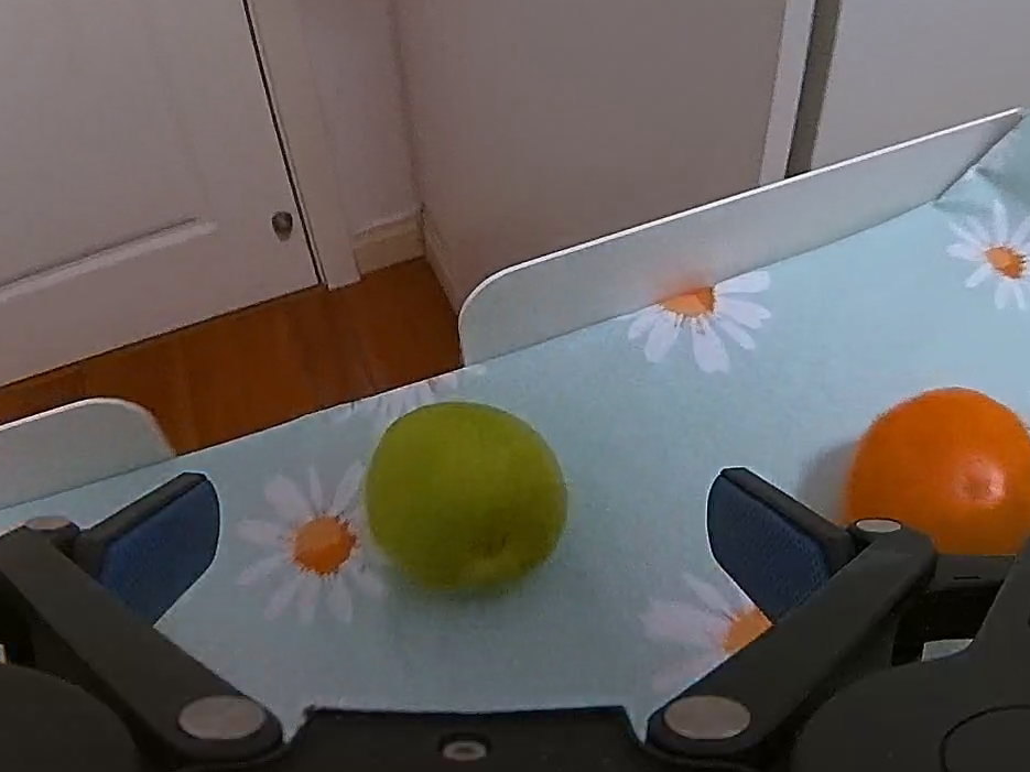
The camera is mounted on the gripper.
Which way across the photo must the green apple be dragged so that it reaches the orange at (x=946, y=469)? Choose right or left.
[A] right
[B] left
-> A
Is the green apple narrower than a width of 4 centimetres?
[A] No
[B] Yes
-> A
